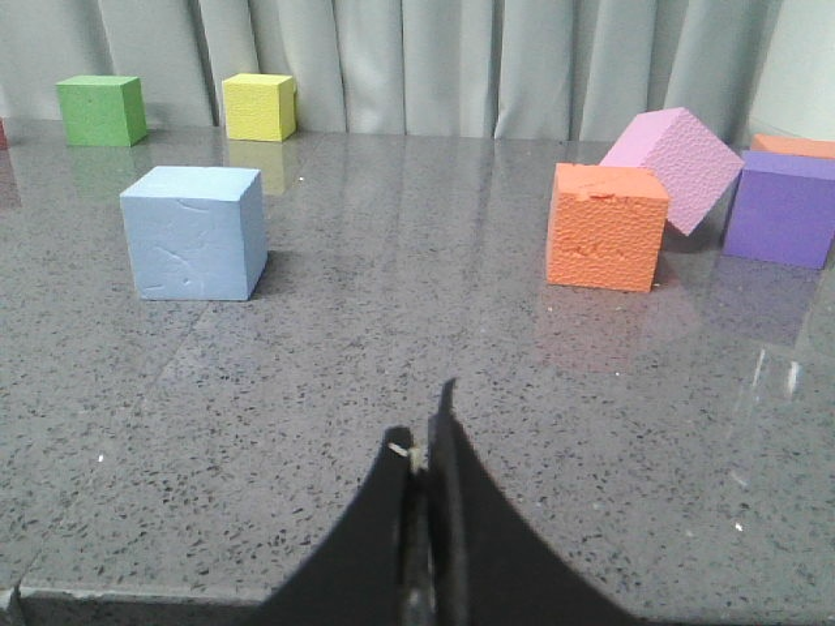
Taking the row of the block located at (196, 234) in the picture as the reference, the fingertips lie below it.
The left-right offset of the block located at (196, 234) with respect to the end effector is 12 centimeters left.
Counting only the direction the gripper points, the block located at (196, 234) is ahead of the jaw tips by 23 centimeters.
